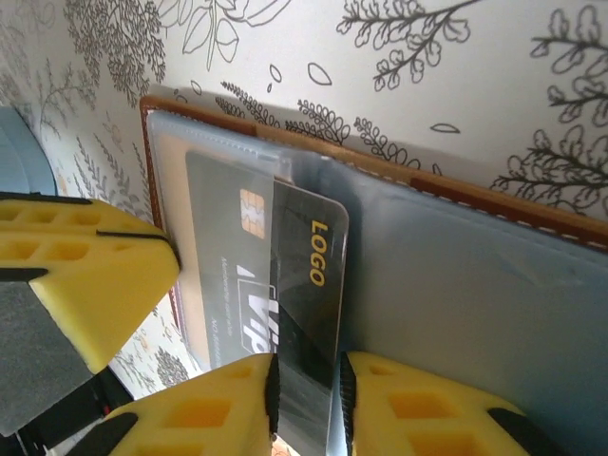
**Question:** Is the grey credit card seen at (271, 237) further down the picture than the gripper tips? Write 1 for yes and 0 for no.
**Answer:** 0

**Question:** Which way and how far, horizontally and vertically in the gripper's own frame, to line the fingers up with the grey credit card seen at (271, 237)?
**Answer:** left 1.0 cm; up 3.1 cm

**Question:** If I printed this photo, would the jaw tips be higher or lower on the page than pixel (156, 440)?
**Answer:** higher

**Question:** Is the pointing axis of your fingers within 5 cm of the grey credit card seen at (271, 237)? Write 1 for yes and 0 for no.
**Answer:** 1

